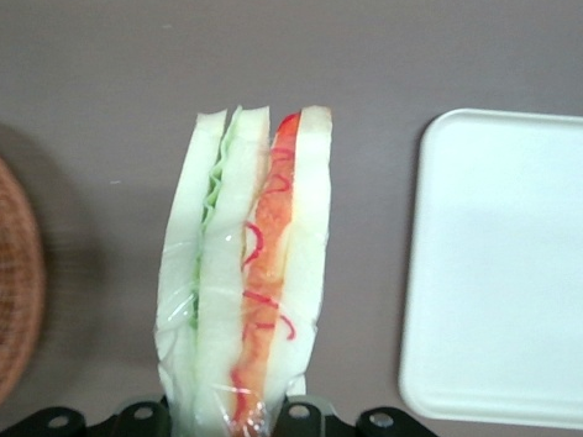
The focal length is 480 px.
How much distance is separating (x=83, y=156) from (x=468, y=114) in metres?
0.334

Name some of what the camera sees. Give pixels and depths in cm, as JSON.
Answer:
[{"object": "sandwich", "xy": [248, 289], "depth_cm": 13.4}]

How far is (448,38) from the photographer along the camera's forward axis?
1.358ft

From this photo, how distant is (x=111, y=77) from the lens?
0.407 meters

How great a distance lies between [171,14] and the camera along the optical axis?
1.334 feet

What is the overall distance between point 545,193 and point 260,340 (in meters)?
0.374

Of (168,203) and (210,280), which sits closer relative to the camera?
(210,280)

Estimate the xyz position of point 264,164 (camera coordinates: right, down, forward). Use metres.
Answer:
(-0.009, -0.019, 0.166)

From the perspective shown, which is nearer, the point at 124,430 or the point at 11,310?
the point at 124,430

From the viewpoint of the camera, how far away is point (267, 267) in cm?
13.9

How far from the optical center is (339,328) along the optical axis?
423mm

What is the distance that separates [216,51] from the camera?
1.342 feet

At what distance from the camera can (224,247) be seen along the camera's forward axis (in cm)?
14.3

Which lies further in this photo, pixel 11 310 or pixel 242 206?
pixel 11 310

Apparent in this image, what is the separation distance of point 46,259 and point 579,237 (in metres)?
0.465

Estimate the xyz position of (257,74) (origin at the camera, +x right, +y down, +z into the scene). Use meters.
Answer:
(-0.030, -0.124, 0.411)

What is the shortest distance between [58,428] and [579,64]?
0.468m

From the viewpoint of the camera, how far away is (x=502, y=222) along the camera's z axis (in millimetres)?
419
